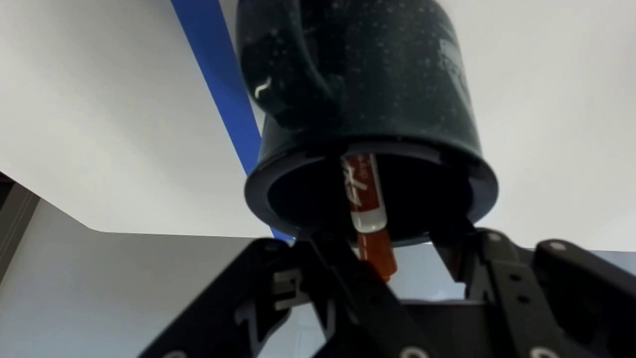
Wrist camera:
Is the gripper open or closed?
The gripper is open.
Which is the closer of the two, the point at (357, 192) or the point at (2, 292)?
the point at (357, 192)
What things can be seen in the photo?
A mug, a marker, a blue strip, a white surface and black gripper fingers.
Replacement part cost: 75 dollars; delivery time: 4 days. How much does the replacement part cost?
The replacement part costs 75 dollars.
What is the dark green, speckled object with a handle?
It is a mug.
